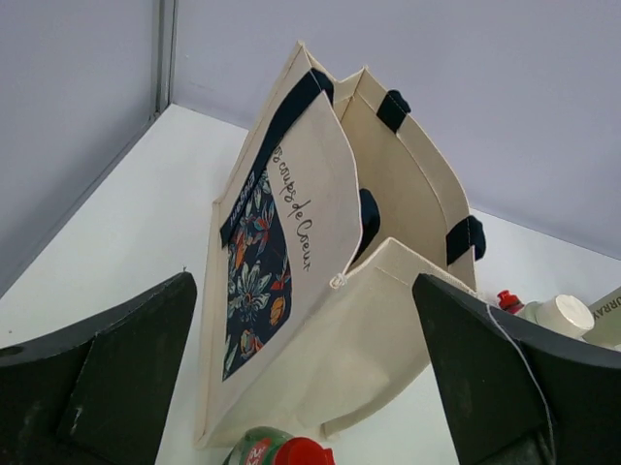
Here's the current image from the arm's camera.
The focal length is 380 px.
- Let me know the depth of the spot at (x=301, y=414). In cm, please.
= 34.3
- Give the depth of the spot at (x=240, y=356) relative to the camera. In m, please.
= 0.363
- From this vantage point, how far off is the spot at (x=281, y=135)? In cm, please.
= 39.1
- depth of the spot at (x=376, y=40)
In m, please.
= 0.614
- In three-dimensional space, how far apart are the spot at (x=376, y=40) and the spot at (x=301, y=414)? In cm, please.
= 56.6
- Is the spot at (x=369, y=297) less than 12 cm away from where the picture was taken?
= no
